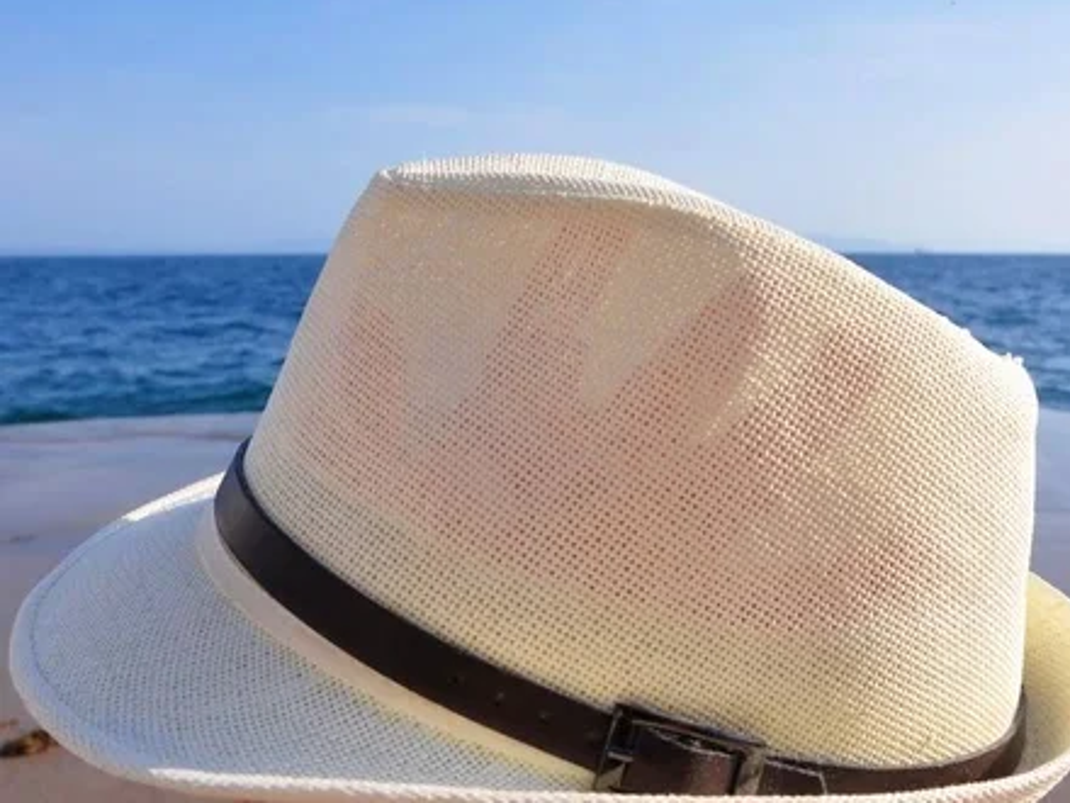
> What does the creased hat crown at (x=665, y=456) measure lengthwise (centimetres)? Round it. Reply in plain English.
It's about 18 cm long.
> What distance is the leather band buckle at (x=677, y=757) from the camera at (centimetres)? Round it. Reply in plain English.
About 38 cm from the camera.
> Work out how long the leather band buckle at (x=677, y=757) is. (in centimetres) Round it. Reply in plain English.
Somewhere around 4 cm.
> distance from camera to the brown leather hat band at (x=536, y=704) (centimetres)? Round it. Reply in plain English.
It's 38 cm away.
